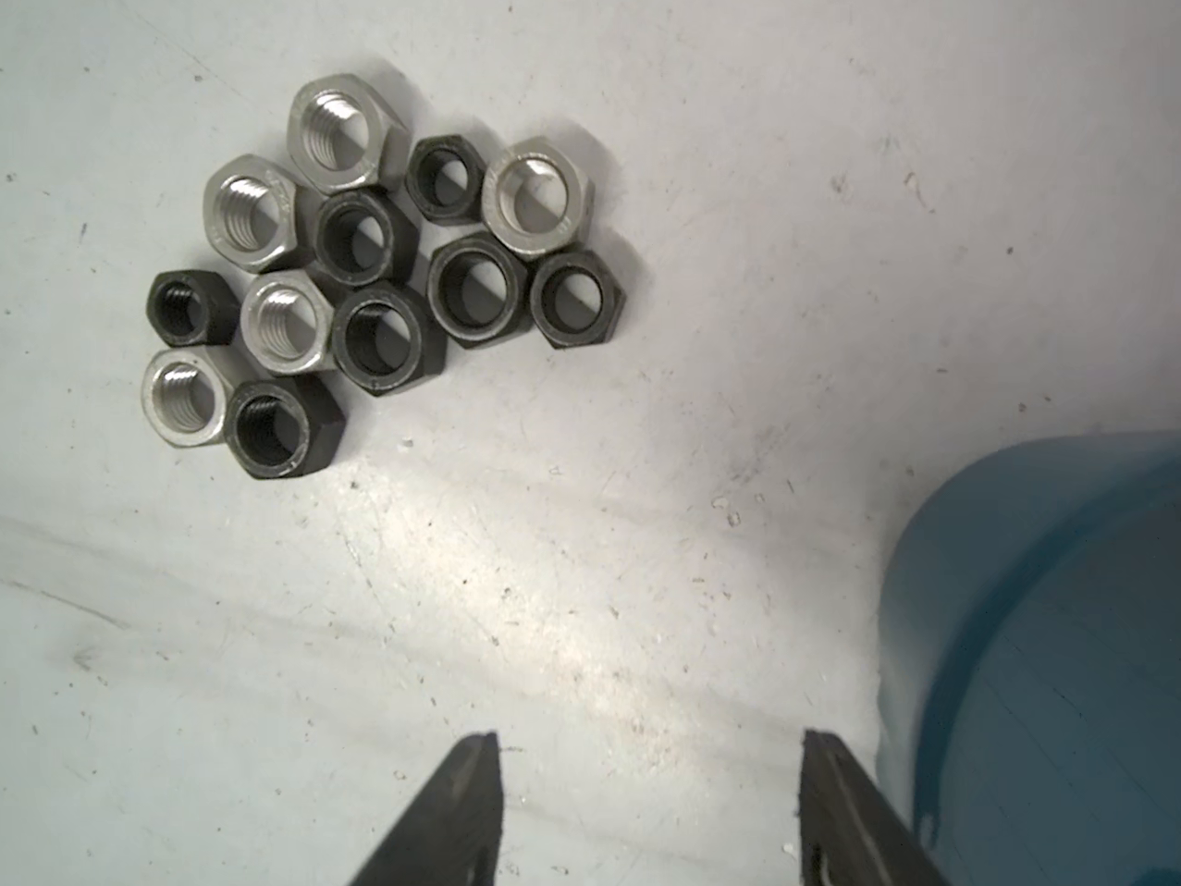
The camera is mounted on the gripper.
1. If I push the silver nut at (x=250, y=192) from its right side, will it move away from the centre or toward the centre of the photo? Return JSON.
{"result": "away from the centre"}
2. To get the black nut at (x=287, y=420) more centred, should the arm rotate the camera a bit left? Return JSON.
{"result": "yes"}
